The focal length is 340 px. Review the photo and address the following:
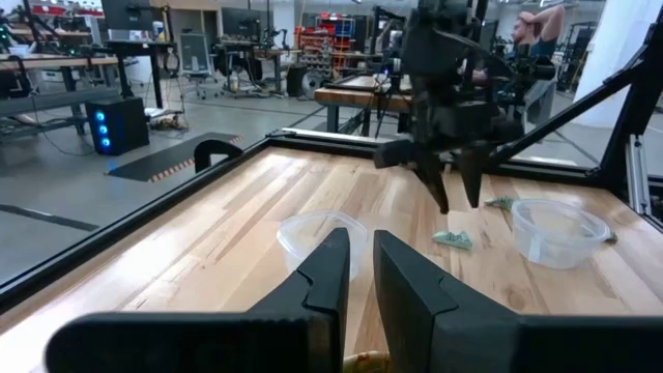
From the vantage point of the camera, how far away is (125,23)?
11.028ft

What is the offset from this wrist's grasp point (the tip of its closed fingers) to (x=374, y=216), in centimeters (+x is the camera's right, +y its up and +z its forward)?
(5.3, -2.2, 41.5)

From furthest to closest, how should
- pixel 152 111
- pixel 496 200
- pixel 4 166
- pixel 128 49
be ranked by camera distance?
pixel 152 111, pixel 128 49, pixel 4 166, pixel 496 200

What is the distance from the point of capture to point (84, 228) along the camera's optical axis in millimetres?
2058

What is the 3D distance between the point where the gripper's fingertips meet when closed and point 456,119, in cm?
30.6

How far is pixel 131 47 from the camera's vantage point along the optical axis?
3444 millimetres

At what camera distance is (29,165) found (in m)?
2.952

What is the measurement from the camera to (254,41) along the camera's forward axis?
4.920 m

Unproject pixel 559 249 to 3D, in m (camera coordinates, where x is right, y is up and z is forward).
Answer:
(0.270, -0.071, 0.397)

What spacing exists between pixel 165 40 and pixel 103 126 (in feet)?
4.072

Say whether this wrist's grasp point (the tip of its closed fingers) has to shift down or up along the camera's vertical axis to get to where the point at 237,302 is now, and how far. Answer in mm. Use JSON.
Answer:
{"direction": "down", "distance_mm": 96}

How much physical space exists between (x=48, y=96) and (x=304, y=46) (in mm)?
2977

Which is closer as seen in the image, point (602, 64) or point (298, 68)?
point (602, 64)

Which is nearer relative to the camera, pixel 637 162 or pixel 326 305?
pixel 326 305

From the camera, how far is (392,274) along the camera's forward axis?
82 mm

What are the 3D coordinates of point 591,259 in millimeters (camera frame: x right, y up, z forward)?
(338, -92, 436)

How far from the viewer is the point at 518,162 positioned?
0.734 metres

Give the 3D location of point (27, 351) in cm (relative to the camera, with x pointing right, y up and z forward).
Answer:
(-25.7, -13.6, 27.9)

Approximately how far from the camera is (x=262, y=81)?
206.51 inches

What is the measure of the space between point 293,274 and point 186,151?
3.685m

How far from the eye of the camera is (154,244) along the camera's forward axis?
1.408 feet

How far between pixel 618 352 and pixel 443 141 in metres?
0.396

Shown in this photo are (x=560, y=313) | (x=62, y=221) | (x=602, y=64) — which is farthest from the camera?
(x=602, y=64)

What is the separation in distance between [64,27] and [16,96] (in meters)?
0.947

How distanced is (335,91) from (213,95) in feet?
14.585

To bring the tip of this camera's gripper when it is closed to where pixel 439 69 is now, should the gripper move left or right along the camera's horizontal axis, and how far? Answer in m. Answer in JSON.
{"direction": "right", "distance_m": 0.102}
